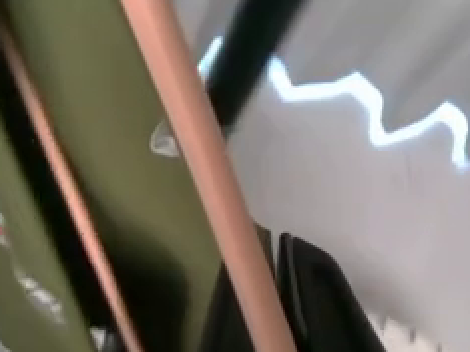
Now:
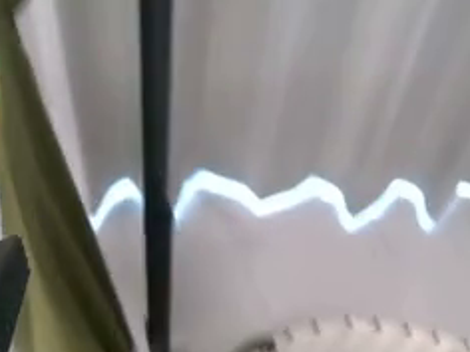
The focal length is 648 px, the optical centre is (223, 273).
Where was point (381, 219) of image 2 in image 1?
[414, 142]
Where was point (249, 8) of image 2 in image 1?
out of view
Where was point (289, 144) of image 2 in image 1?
[346, 36]
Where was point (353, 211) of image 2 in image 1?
[389, 126]
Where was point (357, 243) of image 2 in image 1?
[379, 163]
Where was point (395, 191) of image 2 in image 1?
[439, 115]
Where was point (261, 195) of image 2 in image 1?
[295, 81]
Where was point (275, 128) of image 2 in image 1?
[336, 14]
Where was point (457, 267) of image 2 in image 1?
out of view
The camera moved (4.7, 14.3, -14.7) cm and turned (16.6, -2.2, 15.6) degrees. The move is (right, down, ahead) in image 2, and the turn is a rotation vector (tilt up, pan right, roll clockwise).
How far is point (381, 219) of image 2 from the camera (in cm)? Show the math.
Same point in image 1: (414, 142)
Lens distortion: small
With the camera's turn undone = (414, 142) rotated by (-16.6, 2.2, -15.6) degrees = (419, 280)
Shift in y = 280 − 219 = 61 px
Pixels from centre = 280 − 273 = 7 px
Depth = (focal length × move down − pixels from centre × move ahead) ÷ shift = (648 × 14.3 − 7 × (-14.7)) ÷ 61 = (9266.4 − (-102.9)) ÷ 61 = 9369.3 ÷ 61 = 153.6 cm
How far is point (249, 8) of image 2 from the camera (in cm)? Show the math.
Same point in image 1: out of view, so can't triangulate
Depth ≈ 107.1 cm
